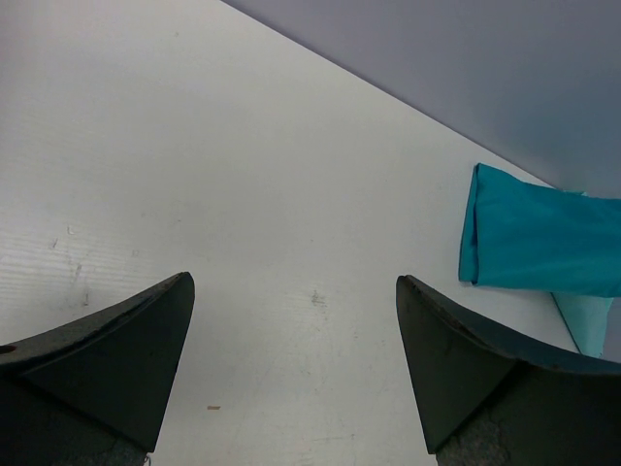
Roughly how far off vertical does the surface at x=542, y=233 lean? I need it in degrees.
47°
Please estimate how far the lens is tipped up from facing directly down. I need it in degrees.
35°
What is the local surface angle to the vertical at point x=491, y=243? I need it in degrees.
68°
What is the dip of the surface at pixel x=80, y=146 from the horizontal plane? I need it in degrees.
0°
